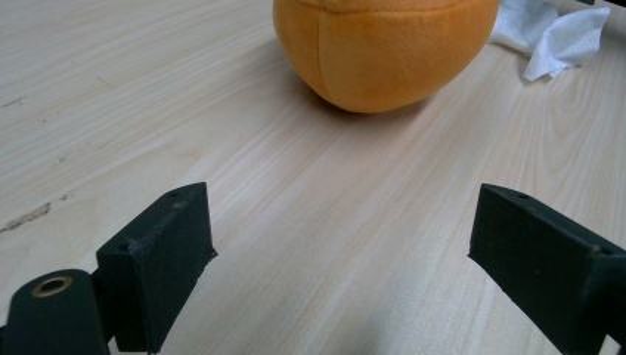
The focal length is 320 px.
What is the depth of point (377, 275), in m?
0.146
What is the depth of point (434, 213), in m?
0.171
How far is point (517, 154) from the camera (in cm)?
20.8
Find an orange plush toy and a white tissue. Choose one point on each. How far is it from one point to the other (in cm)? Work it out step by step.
Orange plush toy: pixel (377, 52), depth ≈ 14.9 cm
White tissue: pixel (552, 37), depth ≈ 27.5 cm
Offset across the image ≈ 18.8 cm
Depth offset = 27.5 − 14.9 = 12.6 cm
Straight-line distance = √(offset across the image² + depth offset²) = √(18.8² + 12.6²) = 22.6 cm
